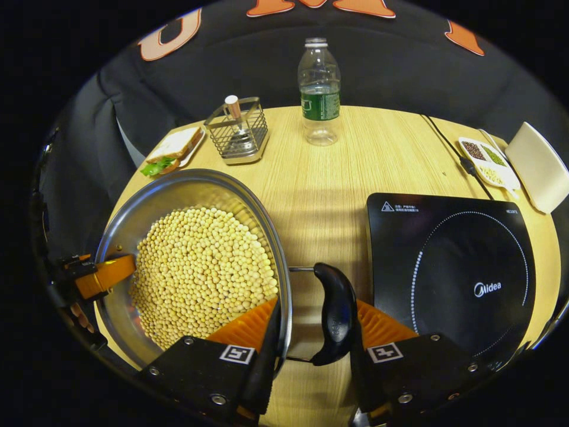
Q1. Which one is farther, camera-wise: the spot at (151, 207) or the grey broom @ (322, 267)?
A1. no grey broom in view

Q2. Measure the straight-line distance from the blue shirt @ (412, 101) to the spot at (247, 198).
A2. blue shirt not found

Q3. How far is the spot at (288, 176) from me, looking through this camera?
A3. 305 mm

